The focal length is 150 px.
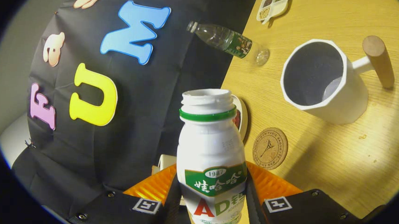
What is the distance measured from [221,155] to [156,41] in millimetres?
680

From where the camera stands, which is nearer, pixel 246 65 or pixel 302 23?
pixel 302 23

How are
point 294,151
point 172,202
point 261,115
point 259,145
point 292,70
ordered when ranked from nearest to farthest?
point 172,202 → point 292,70 → point 294,151 → point 259,145 → point 261,115

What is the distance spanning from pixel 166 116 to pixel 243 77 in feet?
1.312

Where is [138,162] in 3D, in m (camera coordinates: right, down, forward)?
(-0.331, 0.311, 0.738)

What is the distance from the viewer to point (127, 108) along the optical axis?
2.187 ft

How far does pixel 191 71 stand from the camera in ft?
2.152

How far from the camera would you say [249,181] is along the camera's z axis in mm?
108

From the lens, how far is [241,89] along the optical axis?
46.6cm

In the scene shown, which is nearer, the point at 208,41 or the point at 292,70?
the point at 292,70

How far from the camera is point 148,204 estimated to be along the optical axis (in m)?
0.070

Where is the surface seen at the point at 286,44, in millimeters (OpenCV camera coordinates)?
(202, -183, 283)

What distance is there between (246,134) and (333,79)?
0.847 ft

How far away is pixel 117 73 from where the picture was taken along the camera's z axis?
0.622 metres

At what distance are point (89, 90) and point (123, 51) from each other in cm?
28.5

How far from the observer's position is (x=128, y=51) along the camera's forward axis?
60.4 centimetres

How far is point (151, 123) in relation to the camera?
69.5cm
